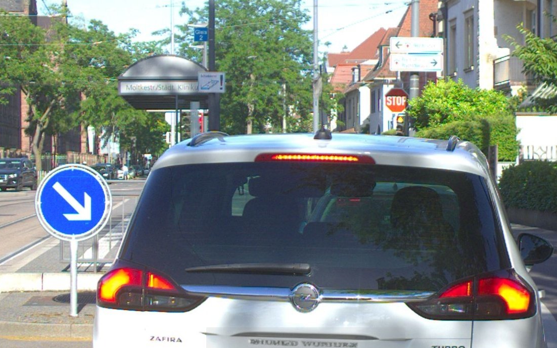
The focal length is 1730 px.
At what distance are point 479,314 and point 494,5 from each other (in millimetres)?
61870

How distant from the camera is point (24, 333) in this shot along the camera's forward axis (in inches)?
576

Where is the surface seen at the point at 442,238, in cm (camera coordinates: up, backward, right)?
(-23, -624, 59)

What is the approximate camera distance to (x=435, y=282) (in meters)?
6.32

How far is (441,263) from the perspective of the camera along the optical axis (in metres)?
6.18

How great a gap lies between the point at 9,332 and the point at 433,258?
8.72 meters

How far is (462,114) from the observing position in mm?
57705

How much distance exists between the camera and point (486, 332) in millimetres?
6229

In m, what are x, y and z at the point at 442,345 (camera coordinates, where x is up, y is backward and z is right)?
(-0.61, -6.19, 0.59)

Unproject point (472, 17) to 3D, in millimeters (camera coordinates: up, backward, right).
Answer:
(6471, -72332, 8101)

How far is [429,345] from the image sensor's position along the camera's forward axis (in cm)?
619

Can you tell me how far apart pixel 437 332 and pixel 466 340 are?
0.36 feet

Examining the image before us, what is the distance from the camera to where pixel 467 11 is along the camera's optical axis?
73.9 meters

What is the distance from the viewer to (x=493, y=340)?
20.5 feet

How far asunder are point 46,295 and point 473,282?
458 inches

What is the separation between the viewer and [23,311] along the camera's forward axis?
1539 centimetres
